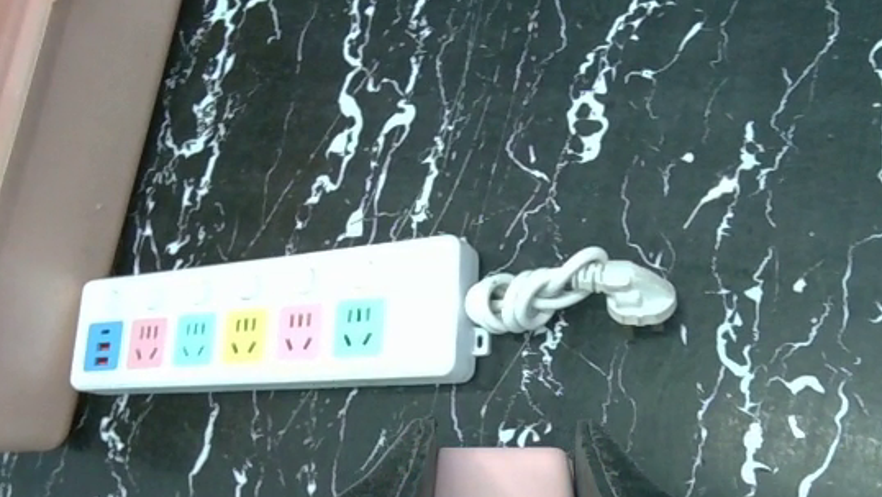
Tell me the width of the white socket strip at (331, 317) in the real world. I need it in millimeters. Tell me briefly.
The width of the white socket strip at (331, 317) is 80 millimetres.
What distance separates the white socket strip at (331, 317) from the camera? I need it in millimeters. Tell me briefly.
Looking through the camera, the white socket strip at (331, 317) is about 410 millimetres away.
